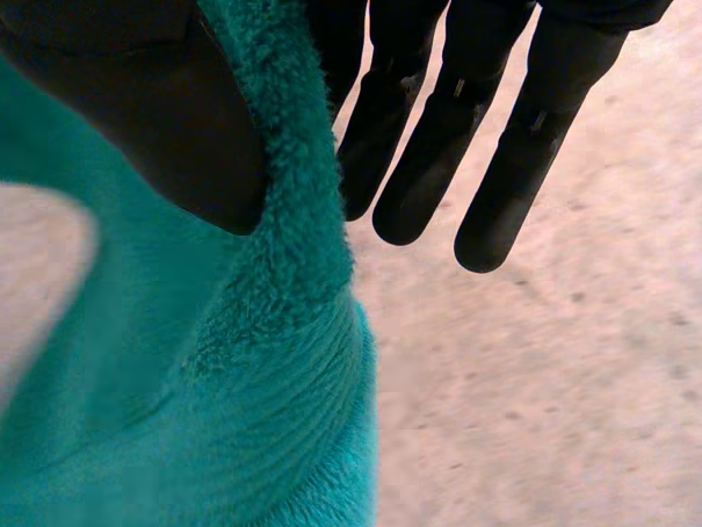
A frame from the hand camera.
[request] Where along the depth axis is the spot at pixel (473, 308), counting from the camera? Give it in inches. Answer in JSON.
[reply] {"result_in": 20.5}
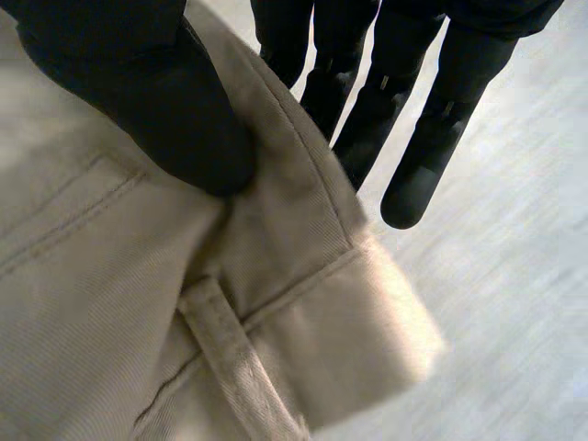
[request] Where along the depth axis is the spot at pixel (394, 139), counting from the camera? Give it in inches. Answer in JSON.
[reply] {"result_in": 26.1}
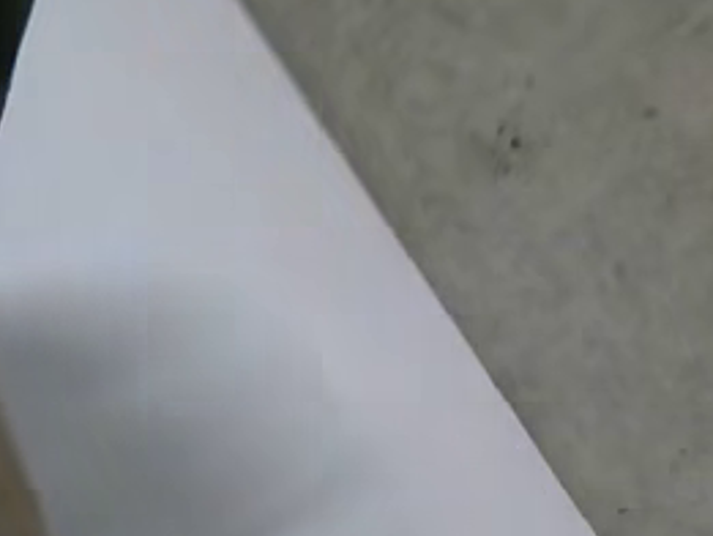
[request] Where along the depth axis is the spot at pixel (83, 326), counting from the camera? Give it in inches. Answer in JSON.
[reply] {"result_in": 11.4}
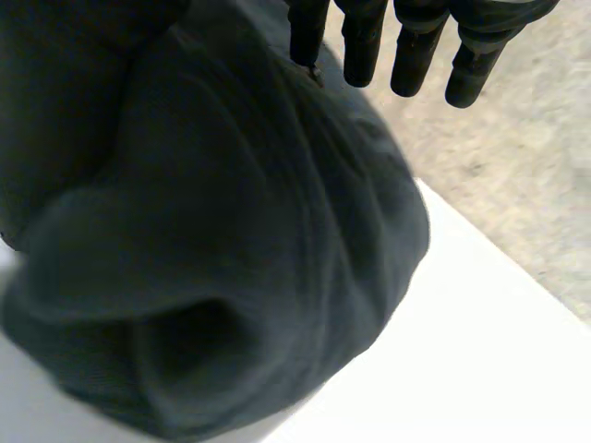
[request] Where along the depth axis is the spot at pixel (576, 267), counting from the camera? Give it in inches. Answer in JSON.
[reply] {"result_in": 21.7}
